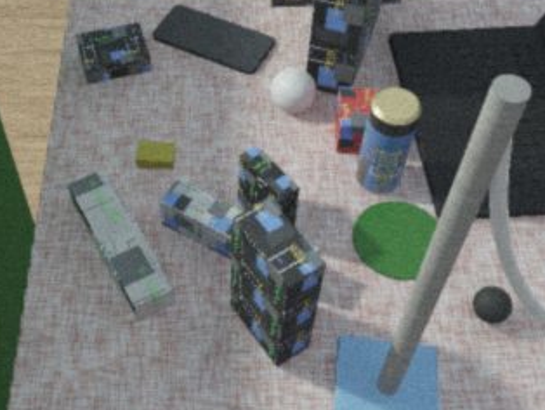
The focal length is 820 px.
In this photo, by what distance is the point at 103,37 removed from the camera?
108.0cm

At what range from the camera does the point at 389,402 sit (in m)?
0.824

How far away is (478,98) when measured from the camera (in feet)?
3.501

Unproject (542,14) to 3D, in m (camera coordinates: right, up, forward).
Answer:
(0.376, 0.268, 1.183)

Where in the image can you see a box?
(275, 280)

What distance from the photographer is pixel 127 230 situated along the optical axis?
896 millimetres

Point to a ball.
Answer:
(492,304)

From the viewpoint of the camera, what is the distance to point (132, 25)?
1096 millimetres

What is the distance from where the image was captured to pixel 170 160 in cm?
97.9

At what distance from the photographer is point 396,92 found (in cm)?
90.0

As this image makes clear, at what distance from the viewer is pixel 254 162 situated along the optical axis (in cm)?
89.4

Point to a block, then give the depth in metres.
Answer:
(155,155), 0.982 metres
